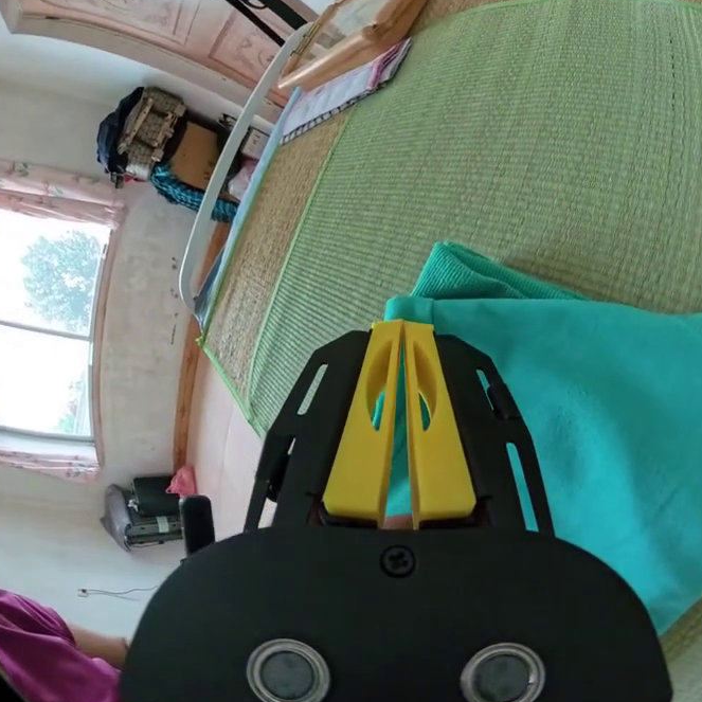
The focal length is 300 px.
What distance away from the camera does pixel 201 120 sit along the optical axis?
190.3 cm

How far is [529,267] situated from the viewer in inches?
9.23

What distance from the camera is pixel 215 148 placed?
6.666ft

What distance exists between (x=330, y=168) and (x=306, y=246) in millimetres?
160

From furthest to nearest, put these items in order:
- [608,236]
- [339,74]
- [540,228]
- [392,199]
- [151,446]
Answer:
[151,446] > [339,74] > [392,199] > [540,228] > [608,236]

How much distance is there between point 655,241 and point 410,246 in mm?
267

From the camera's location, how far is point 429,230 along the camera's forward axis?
12.81 inches

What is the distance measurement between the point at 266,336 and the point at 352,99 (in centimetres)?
51.5

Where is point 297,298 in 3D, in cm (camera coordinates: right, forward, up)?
(-9.7, 51.8, 9.2)

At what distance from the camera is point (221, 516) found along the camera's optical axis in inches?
107.90

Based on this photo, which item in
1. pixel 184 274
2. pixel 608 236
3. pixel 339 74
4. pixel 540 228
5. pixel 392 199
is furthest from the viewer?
pixel 184 274

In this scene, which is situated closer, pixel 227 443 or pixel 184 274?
pixel 184 274

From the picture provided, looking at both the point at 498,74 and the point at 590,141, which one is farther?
the point at 498,74

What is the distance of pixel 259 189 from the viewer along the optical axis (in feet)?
2.499

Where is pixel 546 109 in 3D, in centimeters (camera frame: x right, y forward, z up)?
(20.7, 21.1, 26.9)

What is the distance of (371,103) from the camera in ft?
1.453

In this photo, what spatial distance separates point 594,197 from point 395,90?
1.362ft

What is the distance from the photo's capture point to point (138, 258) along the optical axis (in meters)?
2.686

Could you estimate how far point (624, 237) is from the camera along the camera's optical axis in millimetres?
168

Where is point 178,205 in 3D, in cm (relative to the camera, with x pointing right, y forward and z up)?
(-188.4, 266.6, 146.8)

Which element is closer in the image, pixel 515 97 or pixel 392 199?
pixel 515 97

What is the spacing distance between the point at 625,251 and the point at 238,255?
839 millimetres

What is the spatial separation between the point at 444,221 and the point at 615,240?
189 mm
